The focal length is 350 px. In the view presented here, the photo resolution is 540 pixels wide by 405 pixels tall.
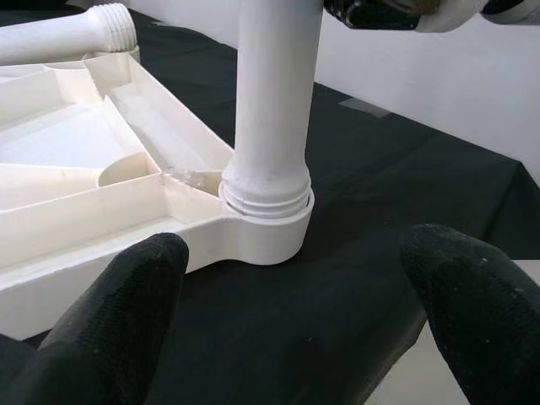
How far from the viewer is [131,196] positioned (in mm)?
189

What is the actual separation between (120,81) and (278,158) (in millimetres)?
305

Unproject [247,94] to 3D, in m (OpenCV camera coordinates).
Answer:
(-0.012, -0.047, 0.154)

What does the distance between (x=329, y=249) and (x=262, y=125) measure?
0.097m

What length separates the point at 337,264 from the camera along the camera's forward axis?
0.685 feet

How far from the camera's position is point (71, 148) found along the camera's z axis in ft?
0.899

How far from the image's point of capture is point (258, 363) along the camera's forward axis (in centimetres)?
15.6

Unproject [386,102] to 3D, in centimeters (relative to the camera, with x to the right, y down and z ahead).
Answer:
(13.3, -11.8, 41.7)

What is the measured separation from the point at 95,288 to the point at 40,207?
12.8cm

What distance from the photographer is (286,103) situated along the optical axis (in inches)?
6.00

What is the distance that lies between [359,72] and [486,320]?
0.409 metres

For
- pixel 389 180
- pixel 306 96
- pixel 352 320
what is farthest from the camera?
pixel 389 180

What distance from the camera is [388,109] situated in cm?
41.9

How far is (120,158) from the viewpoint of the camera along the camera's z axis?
20.3cm

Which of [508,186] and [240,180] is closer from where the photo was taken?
[240,180]

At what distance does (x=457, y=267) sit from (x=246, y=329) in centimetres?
11.8

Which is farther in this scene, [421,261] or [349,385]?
[349,385]

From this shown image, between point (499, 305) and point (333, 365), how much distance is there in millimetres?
116

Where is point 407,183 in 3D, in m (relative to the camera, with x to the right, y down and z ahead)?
(0.111, -0.015, 0.295)

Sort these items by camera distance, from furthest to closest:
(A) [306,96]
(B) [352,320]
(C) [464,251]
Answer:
(B) [352,320], (A) [306,96], (C) [464,251]

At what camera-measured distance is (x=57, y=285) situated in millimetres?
142

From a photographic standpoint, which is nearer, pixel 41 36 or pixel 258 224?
pixel 258 224

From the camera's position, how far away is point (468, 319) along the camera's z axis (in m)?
0.072
